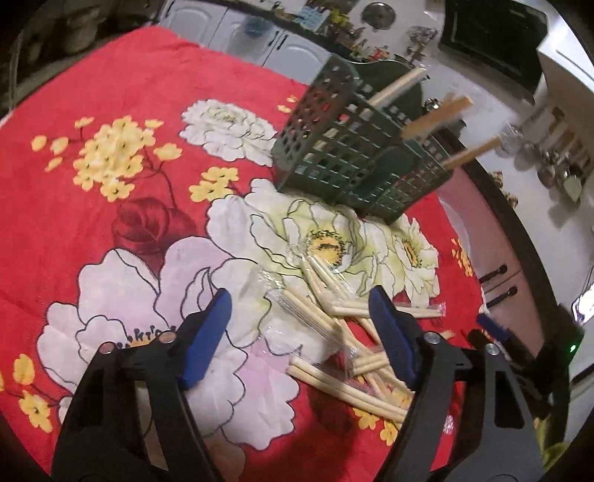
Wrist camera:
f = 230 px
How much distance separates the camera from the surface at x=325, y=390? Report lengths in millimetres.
The surface at x=325, y=390 appears at a camera distance of 112 millimetres.
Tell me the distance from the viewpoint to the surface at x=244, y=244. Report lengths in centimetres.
From the viewpoint of this photo, the surface at x=244, y=244 is 14.2 centimetres away.
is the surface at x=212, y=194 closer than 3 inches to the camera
No.
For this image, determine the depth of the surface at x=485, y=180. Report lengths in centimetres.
The surface at x=485, y=180 appears at a camera distance of 40.7 centimetres.
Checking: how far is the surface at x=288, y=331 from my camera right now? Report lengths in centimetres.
Seen from the camera, the surface at x=288, y=331 lies at a depth of 12.7 centimetres.
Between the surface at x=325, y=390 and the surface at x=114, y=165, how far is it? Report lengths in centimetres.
The surface at x=325, y=390 lies at a distance from the surface at x=114, y=165 of about 20.6 centimetres.
